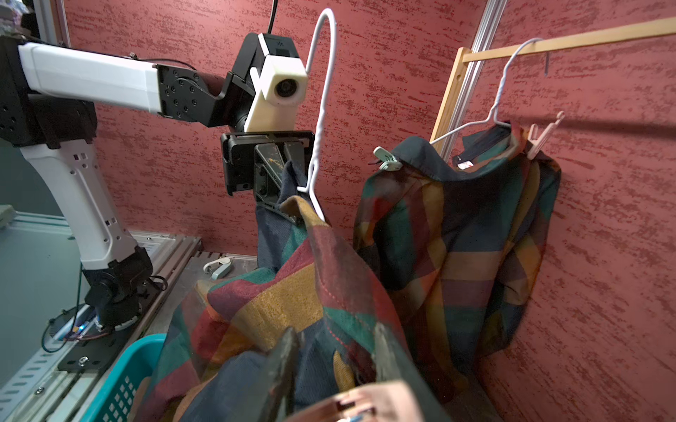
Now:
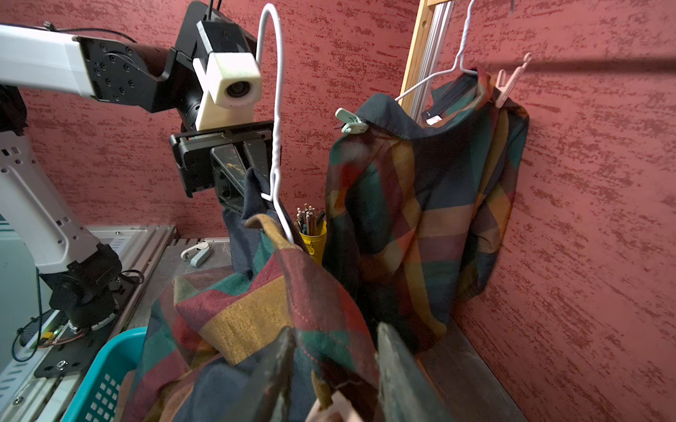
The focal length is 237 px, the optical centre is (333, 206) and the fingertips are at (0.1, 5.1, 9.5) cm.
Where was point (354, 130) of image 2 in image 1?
[390, 168]
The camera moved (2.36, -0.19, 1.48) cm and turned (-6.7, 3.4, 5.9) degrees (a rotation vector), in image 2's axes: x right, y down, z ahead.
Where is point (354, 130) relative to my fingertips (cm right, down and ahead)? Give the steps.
Same point in image 1: (390, 168)
Lens distortion: small
Without the rotation = (390, 168) rotated by (6.7, -3.4, -5.9) degrees = (371, 134)
Shift in x = 371 - 354 = 17 px
Pixels from centre = 371 - 333 = 38 px
Depth = (focal length · move right - pixels from centre · move ahead) / shift = (237 · 2.36 - 38 · 1.48) / 17 = (559.32 - 56.24) / 17 = 503.08 / 17 = 29.6 cm
Right of the camera ≈ 2.6 cm
Down from the camera ≈ -8.9 cm
Offset = (right, down, depth) - fingertips = (2.6, -8.9, 29.6) - (0.1, 5.1, 9.5) = (2.5, -14.0, 20.1) cm
Between the fingers? no
